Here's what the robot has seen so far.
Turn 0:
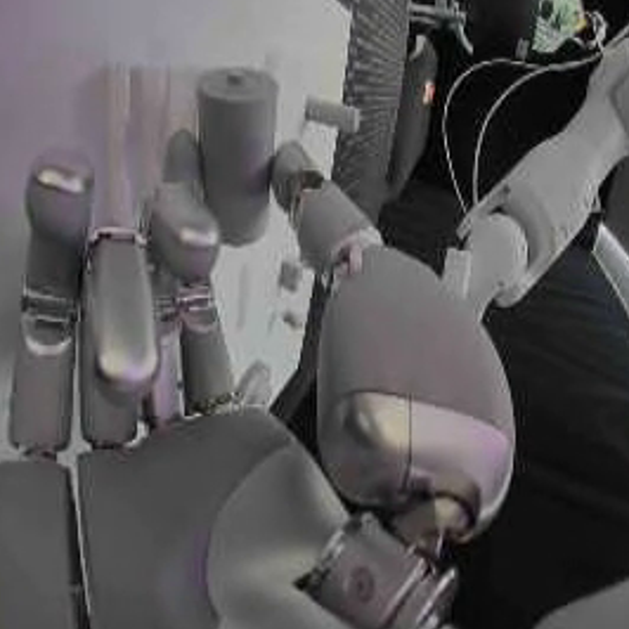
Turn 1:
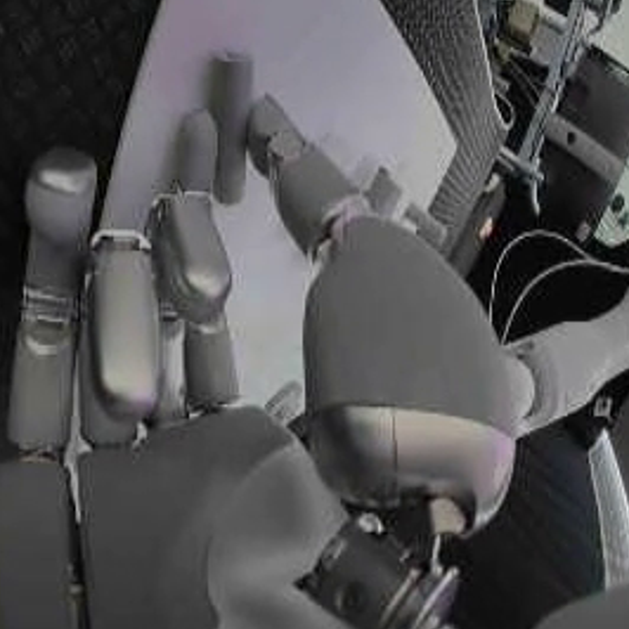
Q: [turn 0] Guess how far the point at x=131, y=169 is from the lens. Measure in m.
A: 0.107
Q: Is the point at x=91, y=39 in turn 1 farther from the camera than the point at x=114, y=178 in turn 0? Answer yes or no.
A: No
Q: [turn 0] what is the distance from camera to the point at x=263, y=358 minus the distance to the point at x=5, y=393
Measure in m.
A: 0.245
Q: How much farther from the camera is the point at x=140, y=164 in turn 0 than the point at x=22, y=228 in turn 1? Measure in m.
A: 0.033
